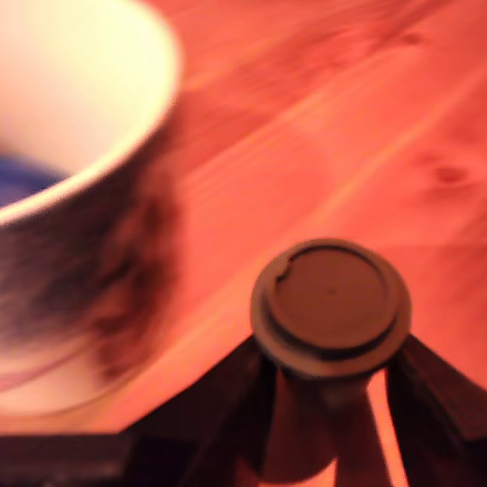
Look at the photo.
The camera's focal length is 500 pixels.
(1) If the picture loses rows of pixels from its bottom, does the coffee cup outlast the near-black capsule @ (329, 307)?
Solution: yes
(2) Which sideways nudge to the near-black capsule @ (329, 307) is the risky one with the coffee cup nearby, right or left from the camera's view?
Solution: left
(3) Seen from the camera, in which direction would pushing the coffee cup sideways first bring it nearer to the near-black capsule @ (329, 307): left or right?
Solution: right
